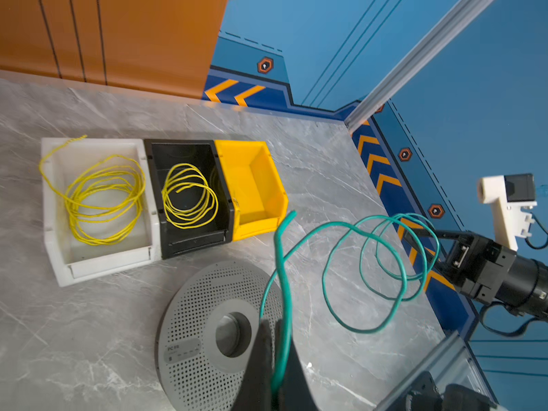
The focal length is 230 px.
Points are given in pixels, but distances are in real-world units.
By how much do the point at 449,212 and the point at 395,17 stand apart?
52.4cm

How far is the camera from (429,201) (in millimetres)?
730

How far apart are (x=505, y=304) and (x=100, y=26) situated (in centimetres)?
72.9

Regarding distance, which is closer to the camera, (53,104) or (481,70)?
(53,104)

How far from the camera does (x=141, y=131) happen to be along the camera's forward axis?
46.4 cm

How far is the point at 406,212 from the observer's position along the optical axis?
0.789 m

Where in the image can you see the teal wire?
(289, 306)

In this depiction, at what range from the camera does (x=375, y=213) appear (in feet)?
2.425

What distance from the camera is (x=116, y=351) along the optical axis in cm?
31.9

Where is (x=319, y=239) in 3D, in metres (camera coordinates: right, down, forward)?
(0.113, 0.079, 0.579)

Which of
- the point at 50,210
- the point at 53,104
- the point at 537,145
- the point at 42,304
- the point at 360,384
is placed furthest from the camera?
the point at 537,145

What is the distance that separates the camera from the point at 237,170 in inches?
21.18

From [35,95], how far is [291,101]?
1.941 ft

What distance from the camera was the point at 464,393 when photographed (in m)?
0.428

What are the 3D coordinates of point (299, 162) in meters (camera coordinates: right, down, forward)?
(0.072, -0.116, 0.659)

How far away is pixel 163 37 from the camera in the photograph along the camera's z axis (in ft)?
1.470

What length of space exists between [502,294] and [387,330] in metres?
0.349

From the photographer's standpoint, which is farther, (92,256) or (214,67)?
(214,67)
